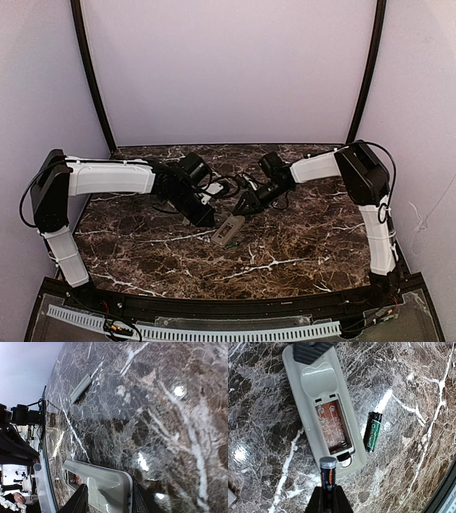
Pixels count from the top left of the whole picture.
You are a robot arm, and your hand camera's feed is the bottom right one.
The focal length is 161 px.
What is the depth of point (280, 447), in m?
0.149
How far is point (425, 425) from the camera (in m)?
0.186
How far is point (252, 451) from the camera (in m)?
0.143
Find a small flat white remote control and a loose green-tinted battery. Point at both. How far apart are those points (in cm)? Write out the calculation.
Small flat white remote control: pixel (319, 380), depth: about 13.4 cm
Loose green-tinted battery: pixel (372, 431), depth: about 16.0 cm
Gap in the image plane: about 7.1 cm
Depth gap = 16.0 - 13.4 = 2.6 cm
Distance = sqrt(gap in the image plane^2 + depth gap^2) = sqrt(7.1^2 + 2.6^2) = 7.6 cm
